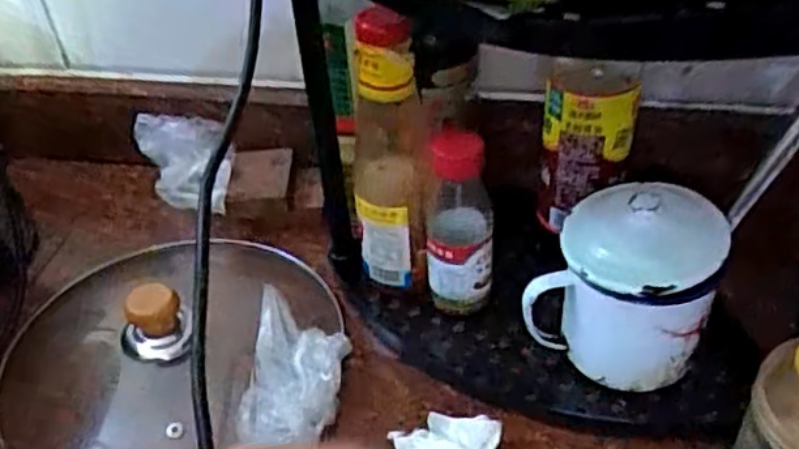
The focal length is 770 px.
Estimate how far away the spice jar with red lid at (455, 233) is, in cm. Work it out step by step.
Edge pixels: (459, 129), (459, 315)
True size ~ 12.6 cm
Size in the image = 315 - 129 = 186 px
Depth = focal length * true size / size in the image = 770 * 12.6 / 186 = 52.2 cm
